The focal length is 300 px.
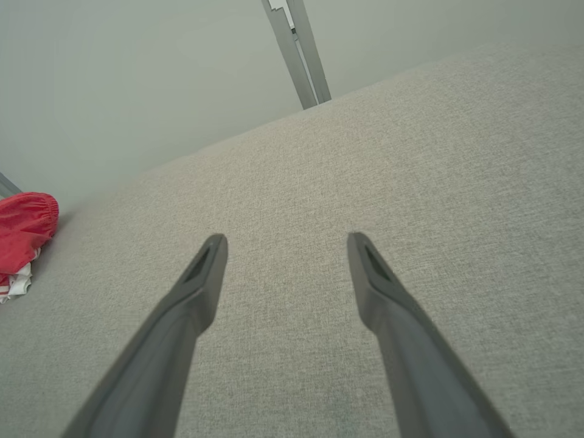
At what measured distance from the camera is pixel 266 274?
0.244 m

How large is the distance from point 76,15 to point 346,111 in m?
0.666

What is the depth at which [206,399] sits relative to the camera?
0.200m

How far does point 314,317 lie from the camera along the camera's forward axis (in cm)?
20.8

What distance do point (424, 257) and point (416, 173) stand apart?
84 millimetres

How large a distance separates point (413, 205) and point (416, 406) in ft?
0.643

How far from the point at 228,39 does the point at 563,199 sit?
0.678 m

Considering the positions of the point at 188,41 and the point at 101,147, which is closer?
the point at 188,41

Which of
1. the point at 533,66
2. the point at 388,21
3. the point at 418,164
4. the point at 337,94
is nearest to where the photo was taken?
the point at 418,164

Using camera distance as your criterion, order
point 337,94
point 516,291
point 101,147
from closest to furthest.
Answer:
1. point 516,291
2. point 337,94
3. point 101,147

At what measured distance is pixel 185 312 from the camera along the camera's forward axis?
0.248 feet

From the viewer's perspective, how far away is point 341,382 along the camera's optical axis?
179mm

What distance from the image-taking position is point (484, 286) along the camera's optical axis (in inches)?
7.24

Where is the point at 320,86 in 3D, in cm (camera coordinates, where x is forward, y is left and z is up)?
(73.1, -7.0, 32.2)

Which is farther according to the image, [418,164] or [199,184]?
[199,184]

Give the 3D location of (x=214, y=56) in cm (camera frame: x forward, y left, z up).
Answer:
(68.1, 17.9, 37.6)

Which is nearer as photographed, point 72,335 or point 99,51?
point 72,335

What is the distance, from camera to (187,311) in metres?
0.077

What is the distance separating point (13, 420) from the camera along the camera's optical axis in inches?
9.85

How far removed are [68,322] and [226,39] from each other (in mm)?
629

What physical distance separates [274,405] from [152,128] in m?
0.801

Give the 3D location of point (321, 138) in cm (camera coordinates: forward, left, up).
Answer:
(36.2, -3.5, 9.6)

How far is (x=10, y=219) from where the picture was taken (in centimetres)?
40.5
